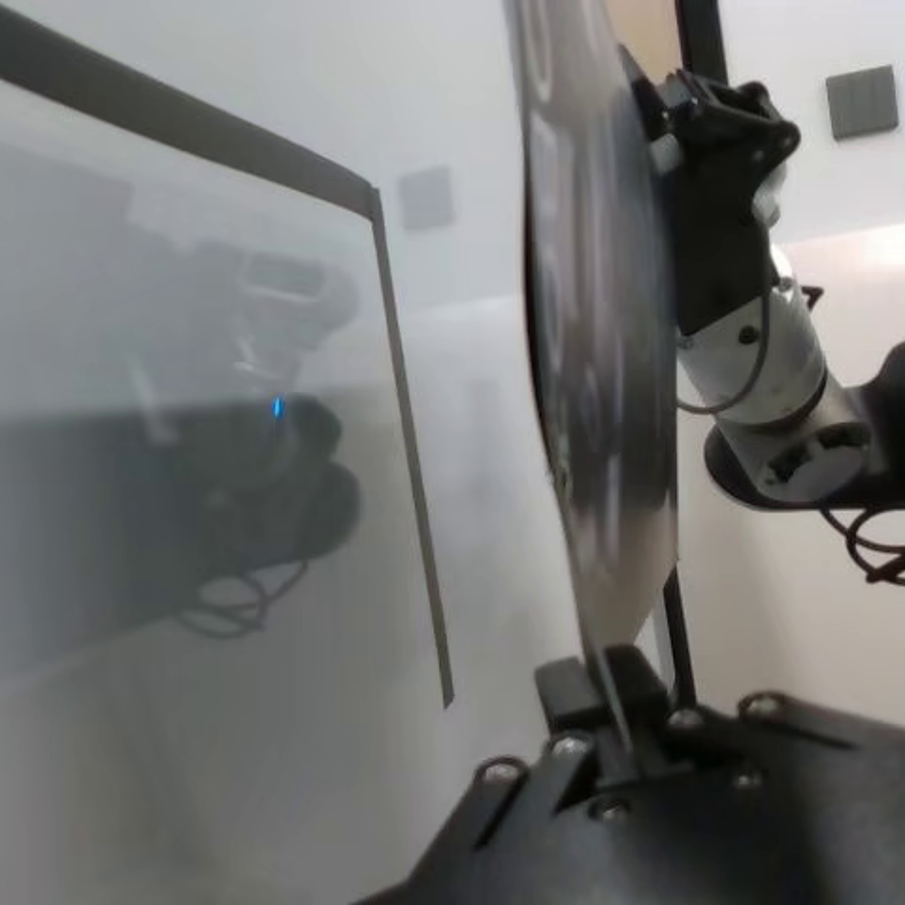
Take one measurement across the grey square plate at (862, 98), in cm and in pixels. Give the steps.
Actual span ≈ 9.2 cm
Opposite edges: (858, 69), (868, 135)
Span in pixels = √((868 − 858)² + (135 − 69)²) = 67 px
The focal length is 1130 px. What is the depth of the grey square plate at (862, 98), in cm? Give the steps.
Depth = focal length × actual span ÷ span in pixels = 1130 × 9.2 ÷ 67 = 155.2 cm
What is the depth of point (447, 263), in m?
0.55
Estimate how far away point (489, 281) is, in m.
0.63
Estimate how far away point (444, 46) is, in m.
0.60
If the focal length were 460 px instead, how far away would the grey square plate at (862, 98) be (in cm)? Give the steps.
Depth = focal length × actual span ÷ span in pixels = 460 × 9.2 ÷ 67 = 63.2 cm
